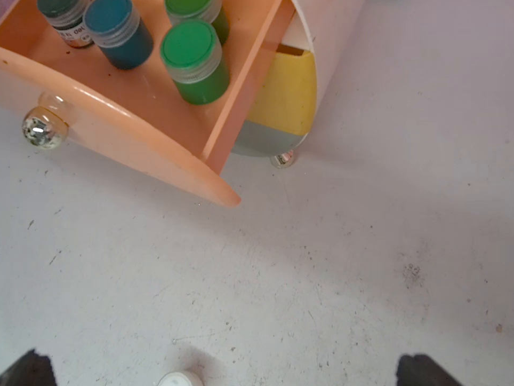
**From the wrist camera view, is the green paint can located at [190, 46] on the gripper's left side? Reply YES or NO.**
YES

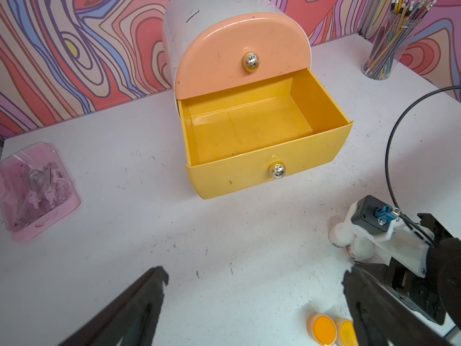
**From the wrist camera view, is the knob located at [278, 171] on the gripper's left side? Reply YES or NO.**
NO

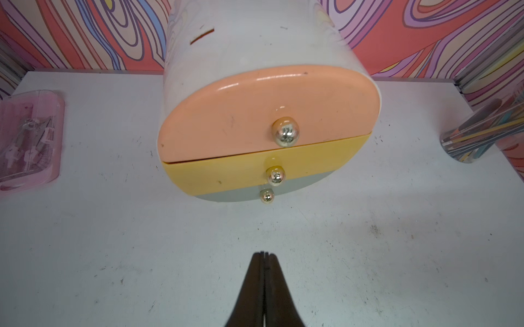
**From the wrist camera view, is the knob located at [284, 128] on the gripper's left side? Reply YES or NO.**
NO

